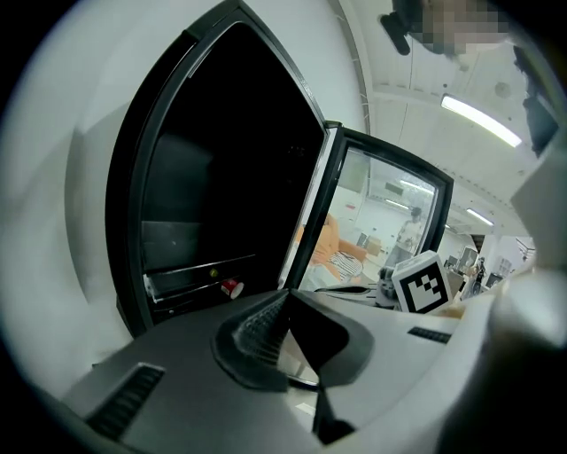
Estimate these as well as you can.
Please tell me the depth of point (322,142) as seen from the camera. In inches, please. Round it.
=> 13 in.
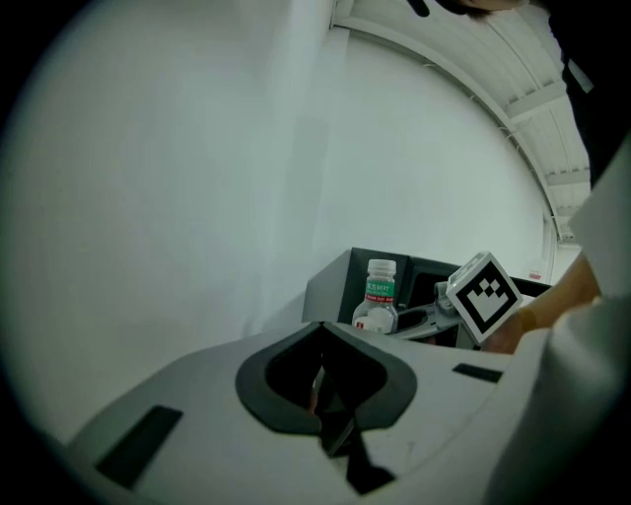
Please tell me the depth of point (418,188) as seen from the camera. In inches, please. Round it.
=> 26 in.
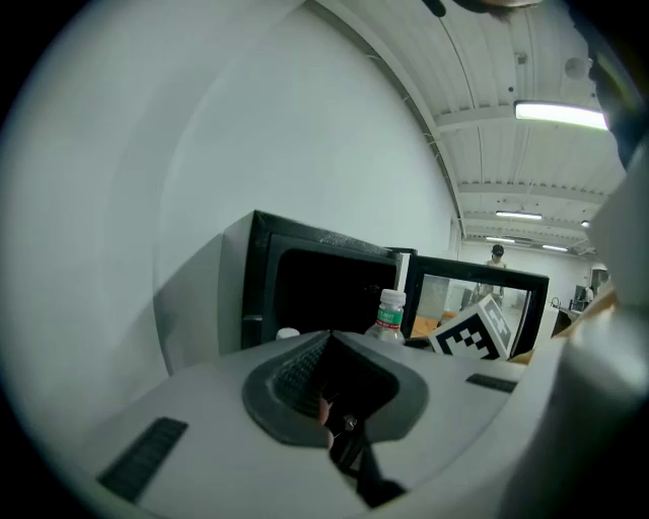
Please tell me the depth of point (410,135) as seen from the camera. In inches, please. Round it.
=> 47 in.
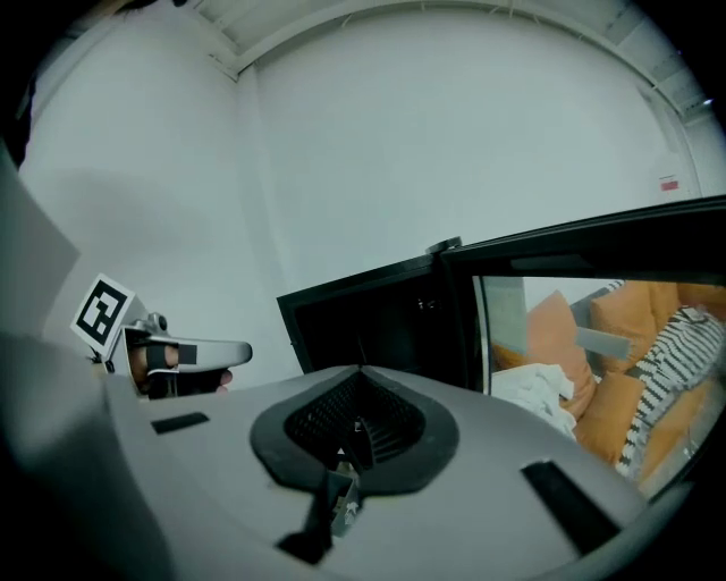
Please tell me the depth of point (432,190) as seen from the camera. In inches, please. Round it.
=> 22 in.
